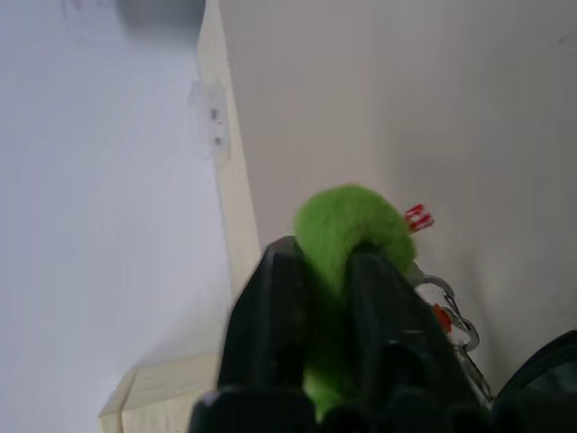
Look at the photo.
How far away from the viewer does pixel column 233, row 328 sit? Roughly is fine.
Somewhere near 7 centimeters.
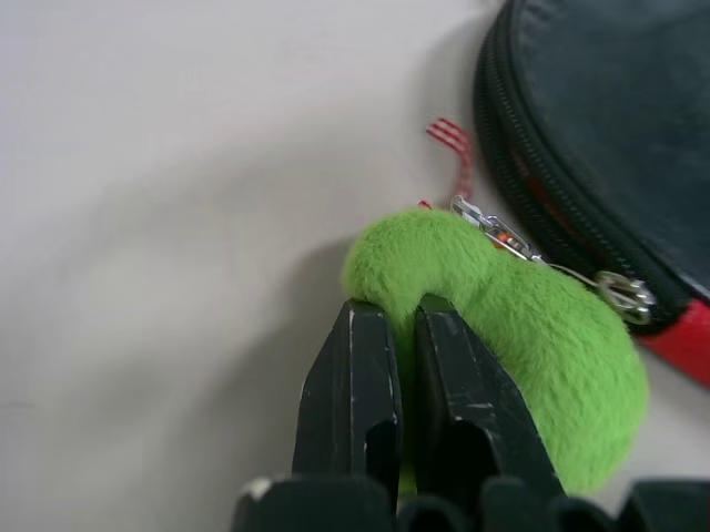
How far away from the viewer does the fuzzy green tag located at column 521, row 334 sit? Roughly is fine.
Somewhere near 9 centimeters.
